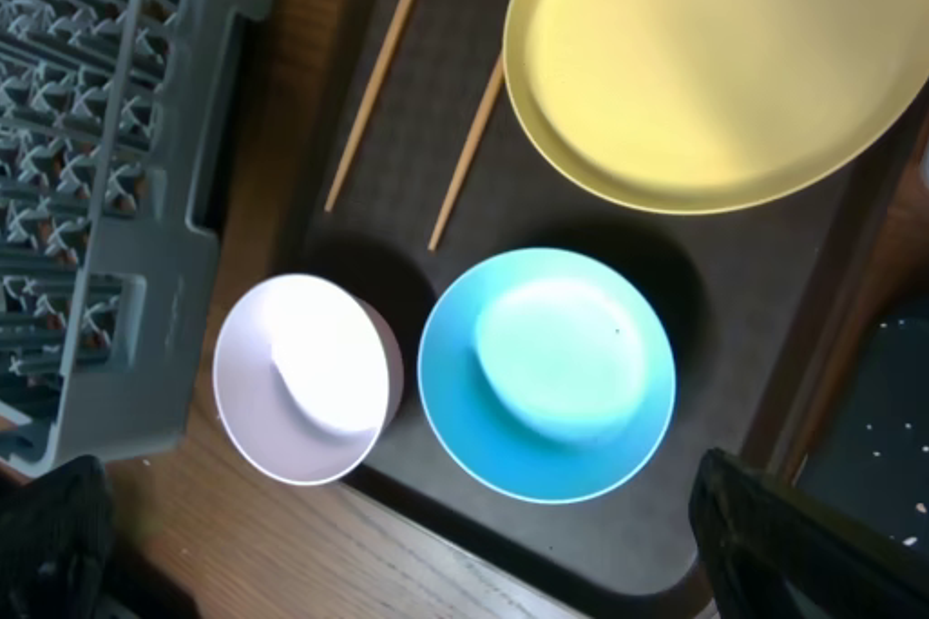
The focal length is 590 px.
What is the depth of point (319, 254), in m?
0.39
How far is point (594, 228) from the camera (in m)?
0.31
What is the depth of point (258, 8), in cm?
39.7
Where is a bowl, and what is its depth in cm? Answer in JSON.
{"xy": [545, 353], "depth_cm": 31.7}
